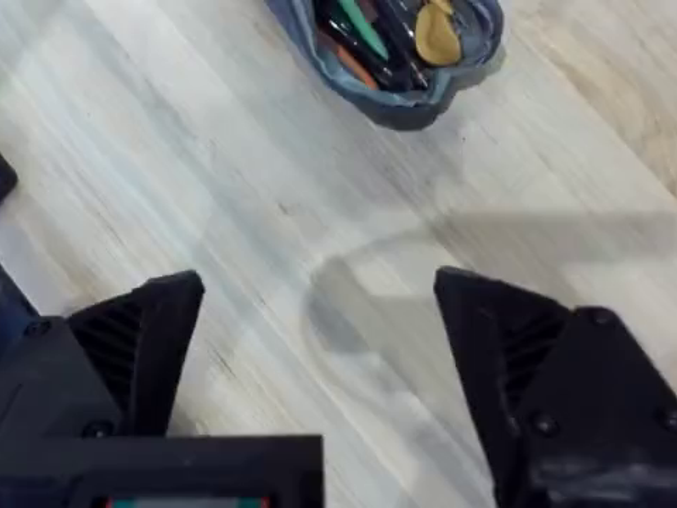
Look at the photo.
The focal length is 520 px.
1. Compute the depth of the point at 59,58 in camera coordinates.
About 42.4 centimeters
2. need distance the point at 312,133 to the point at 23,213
About 27.2 centimeters
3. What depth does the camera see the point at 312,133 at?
About 39.2 centimeters
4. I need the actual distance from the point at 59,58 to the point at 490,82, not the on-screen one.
About 35.0 centimeters
